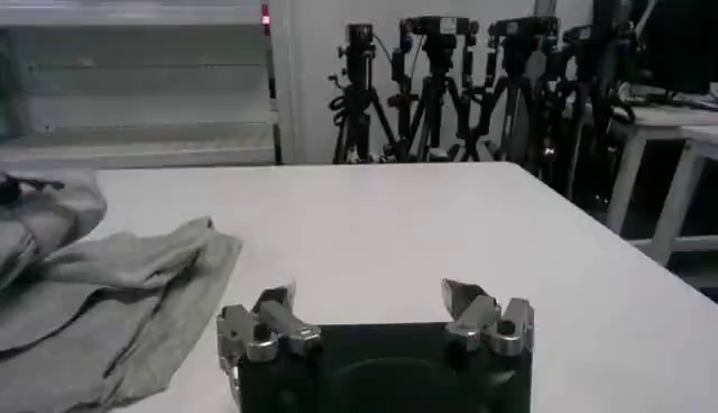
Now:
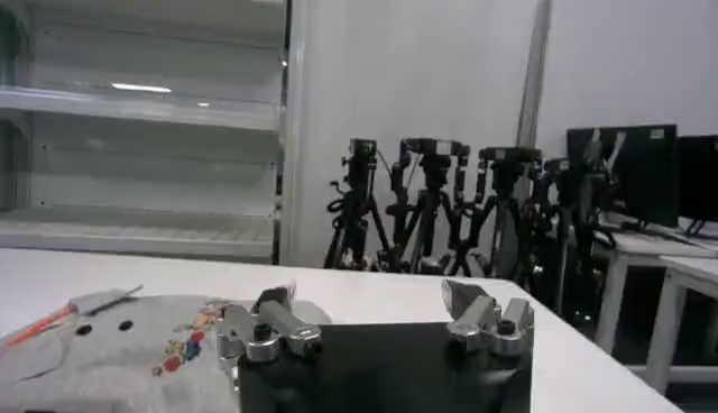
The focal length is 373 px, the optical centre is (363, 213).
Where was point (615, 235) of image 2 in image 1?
[635, 108]
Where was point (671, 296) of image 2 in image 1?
[687, 168]
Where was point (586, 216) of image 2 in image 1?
[605, 90]
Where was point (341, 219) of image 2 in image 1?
[343, 116]
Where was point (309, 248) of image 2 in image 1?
[316, 150]
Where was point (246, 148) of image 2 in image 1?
[236, 48]
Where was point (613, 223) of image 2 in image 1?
[636, 96]
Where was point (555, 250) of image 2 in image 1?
[569, 131]
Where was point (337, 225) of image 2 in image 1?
[339, 122]
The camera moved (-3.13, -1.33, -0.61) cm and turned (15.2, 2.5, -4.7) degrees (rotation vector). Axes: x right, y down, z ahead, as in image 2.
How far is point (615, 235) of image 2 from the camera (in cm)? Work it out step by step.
In image 1: (635, 108)
Lens distortion: small
With the camera's turn undone = (635, 108) rotated by (-15.2, -2.5, 4.7) degrees = (607, 231)
Disparity in x = 607 - 615 = -8 px, too small to triangulate
Depth ~ 143.3 cm
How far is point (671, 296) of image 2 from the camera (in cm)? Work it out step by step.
In image 1: (687, 168)
Lens distortion: small
With the camera's turn undone = (687, 168) rotated by (-15.2, -2.5, 4.7) degrees = (662, 293)
Disparity in x = 662 - 671 = -9 px, too small to triangulate
Depth ~ 105.5 cm
